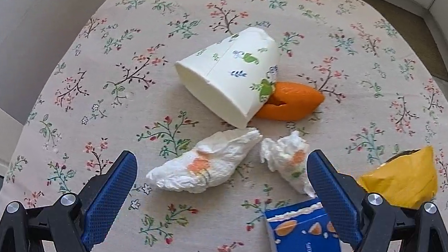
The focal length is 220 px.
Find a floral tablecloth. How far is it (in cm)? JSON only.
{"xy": [187, 9], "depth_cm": 27.3}
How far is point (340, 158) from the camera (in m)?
0.185
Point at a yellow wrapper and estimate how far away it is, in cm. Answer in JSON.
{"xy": [405, 179], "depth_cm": 15.0}
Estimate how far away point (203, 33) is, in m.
0.251
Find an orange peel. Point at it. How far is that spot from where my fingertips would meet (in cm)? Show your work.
Where the fingertips would meet: pixel (222, 151), depth ≈ 13.1 cm
Orange peel: pixel (290, 101), depth ≈ 19.4 cm
Ahead = object depth - fingertip depth = 19.4 - 13.1 = 6.3 cm
Right of the fingertips ≈ 6.1 cm
Down from the fingertips ≈ -2.7 cm
Total distance = √(ahead² + right² + down²) = √(6.3² + 6.1² + (-2.7)²) = 9.2 cm
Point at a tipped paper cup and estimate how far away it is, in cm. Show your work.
Position in the image: (229, 76)
Edges: (208, 46), (269, 97)
Size in the image = √((269 - 208)² + (97 - 46)²) = 80 px
True size ≈ 6.9 cm
Distance = focal length × true size / size in the image = 220 × 6.9 / 80 = 19.0 cm
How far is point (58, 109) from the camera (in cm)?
21.0
